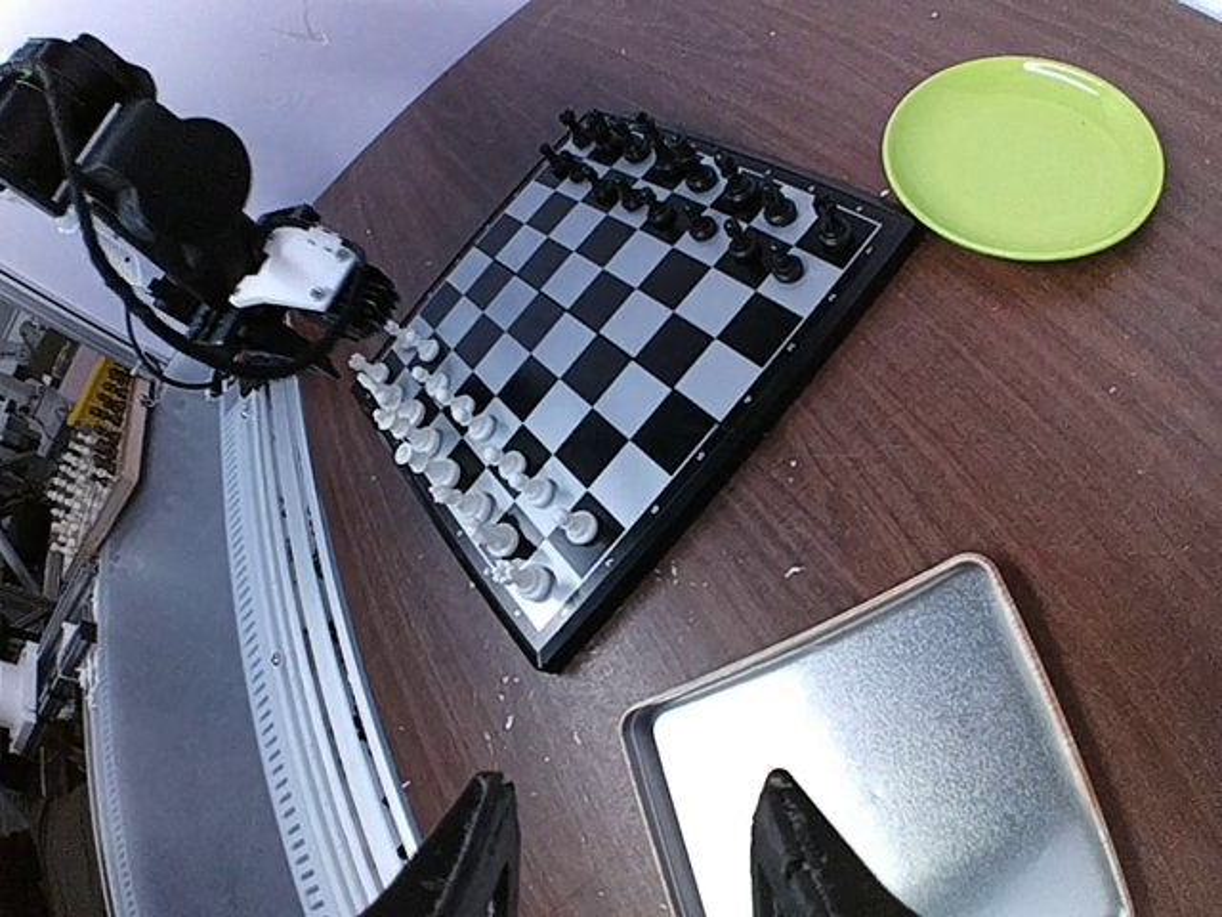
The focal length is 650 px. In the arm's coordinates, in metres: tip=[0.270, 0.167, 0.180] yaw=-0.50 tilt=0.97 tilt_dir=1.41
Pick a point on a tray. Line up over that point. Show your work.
Tray: at (909, 711)
Where the gripper would land: (824, 765)
Offset right in the picture: about 0.037 m
Offset up in the picture: about 0.017 m
Picture right, in the arm's axes = (cos(yaw), sin(yaw)) = (cos(-0.50), sin(-0.50)) = (0.878, -0.479)
Picture up, in the arm's axes = (-sin(yaw), cos(yaw)) = (0.479, 0.878)
Move = offset right * picture right + offset up * picture up = 0.037 * (0.878, -0.479) + 0.017 * (0.479, 0.878) = (0.041, -0.003) m
New position = tip + move = (0.270, 0.167) + (0.041, -0.003) = (0.311, 0.164) m
Distance to move = sqrt(0.041^2 + (-0.003)^2) = 0.041 m
Lined up before moving (within 0.02 m)? 0.041 >= 0.02, so no
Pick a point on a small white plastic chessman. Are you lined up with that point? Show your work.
Small white plastic chessman: at (579, 526)
Where the gripper would land: (824, 765)
Offset right in the picture: about -0.098 m
Offset up in the picture: about 0.114 m
Picture right, in the arm's axes = (cos(yaw), sin(yaw)) = (cos(-0.50), sin(-0.50)) = (0.878, -0.479)
Picture up, in the arm's axes = (-sin(yaw), cos(yaw)) = (0.479, 0.878)
Move = offset right * picture right + offset up * picture up = -0.098 * (0.878, -0.479) + 0.114 * (0.479, 0.878) = (-0.031, 0.147) m
New position = tip + move = (0.270, 0.167) + (-0.031, 0.147) = (0.239, 0.314) m
Distance to move = sqrt((-0.031)^2 + 0.147^2) = 0.150 m
Lined up (within 0.02 m)? 0.150 >= 0.02, so no
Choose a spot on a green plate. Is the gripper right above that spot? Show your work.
Green plate: at (1020, 157)
Where the gripper would land: (824, 765)
Offset right in the picture: about 0.159 m
Offset up in the picture: about 0.262 m
Picture right, in the arm's axes = (cos(yaw), sin(yaw)) = (cos(-0.50), sin(-0.50)) = (0.878, -0.479)
Picture up, in the arm's axes = (-sin(yaw), cos(yaw)) = (0.479, 0.878)
Move = offset right * picture right + offset up * picture up = 0.159 * (0.878, -0.479) + 0.262 * (0.479, 0.878) = (0.265, 0.154) m
New position = tip + move = (0.270, 0.167) + (0.265, 0.154) = (0.535, 0.321) m
Distance to move = sqrt(0.265^2 + 0.154^2) = 0.306 m
Lined up (within 0.02 m)? 0.306 >= 0.02, so no
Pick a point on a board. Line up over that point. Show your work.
Board: at (634, 354)
Where the gripper would land: (824, 765)
Offset right in the picture: about -0.067 m
Offset up in the picture: about 0.202 m
Picture right, in the arm's axes = (cos(yaw), sin(yaw)) = (cos(-0.50), sin(-0.50)) = (0.878, -0.479)
Picture up, in the arm's axes = (-sin(yaw), cos(yaw)) = (0.479, 0.878)
Move = offset right * picture right + offset up * picture up = -0.067 * (0.878, -0.479) + 0.202 * (0.479, 0.878) = (0.038, 0.209) m
New position = tip + move = (0.270, 0.167) + (0.038, 0.209) = (0.308, 0.376) m
Distance to move = sqrt(0.038^2 + 0.209^2) = 0.212 m
Lined up before moving (within 0.02 m)? 0.212 >= 0.02, so no
